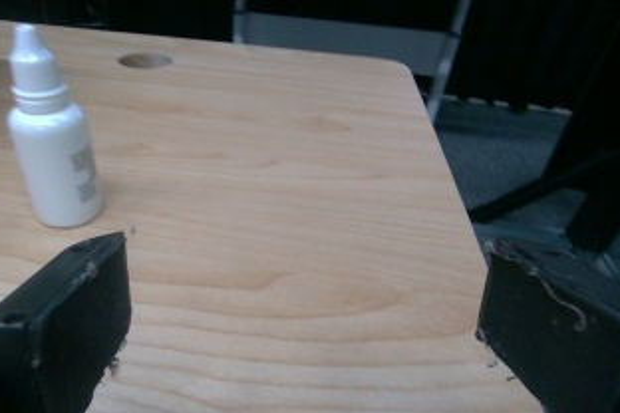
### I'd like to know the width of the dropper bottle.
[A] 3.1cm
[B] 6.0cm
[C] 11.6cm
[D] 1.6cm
[A] 3.1cm

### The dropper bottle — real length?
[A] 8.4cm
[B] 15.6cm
[A] 8.4cm

